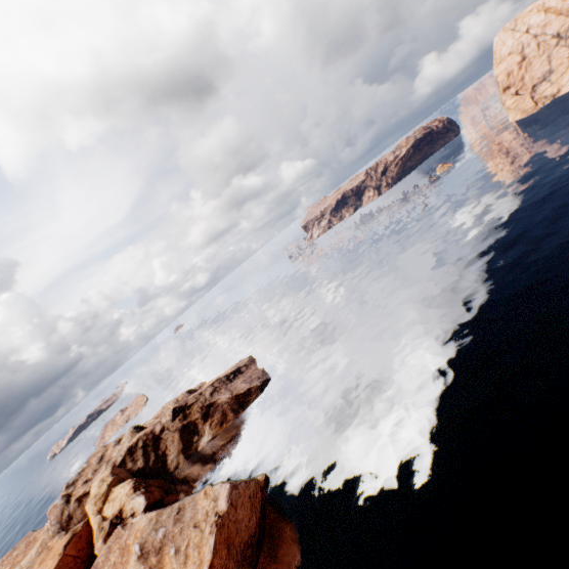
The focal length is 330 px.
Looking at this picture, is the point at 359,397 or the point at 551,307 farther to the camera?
the point at 359,397

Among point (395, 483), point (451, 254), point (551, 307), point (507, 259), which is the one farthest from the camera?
point (451, 254)

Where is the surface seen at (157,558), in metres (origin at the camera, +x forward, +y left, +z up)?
(37.11, 14.84, -32.02)

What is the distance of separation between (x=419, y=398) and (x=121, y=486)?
54.7 meters

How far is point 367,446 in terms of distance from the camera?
38.9 metres

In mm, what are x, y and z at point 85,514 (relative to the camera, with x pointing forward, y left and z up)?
(65948, 40818, -47371)

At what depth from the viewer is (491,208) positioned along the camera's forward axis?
71.1 meters

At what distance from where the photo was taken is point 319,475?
132 feet

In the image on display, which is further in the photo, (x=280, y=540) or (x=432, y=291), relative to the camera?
(x=432, y=291)

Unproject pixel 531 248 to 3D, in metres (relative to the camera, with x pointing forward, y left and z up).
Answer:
(49.94, -37.97, 5.39)

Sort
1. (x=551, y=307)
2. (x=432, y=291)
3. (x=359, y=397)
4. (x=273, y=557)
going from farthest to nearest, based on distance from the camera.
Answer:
(x=432, y=291)
(x=359, y=397)
(x=551, y=307)
(x=273, y=557)

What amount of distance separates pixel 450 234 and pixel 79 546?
9178cm

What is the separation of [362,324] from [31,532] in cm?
9011

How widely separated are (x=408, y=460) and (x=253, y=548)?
20.2 metres

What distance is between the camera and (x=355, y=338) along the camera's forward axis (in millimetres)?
63581

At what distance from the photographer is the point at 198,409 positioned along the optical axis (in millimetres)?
71100

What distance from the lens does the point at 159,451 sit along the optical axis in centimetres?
6956

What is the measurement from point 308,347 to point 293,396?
52.3 feet

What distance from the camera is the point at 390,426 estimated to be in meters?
39.2

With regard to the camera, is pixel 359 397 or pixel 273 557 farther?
pixel 359 397

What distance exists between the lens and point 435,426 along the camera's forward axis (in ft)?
115

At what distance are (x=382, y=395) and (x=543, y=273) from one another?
2715 centimetres

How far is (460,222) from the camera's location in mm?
76065
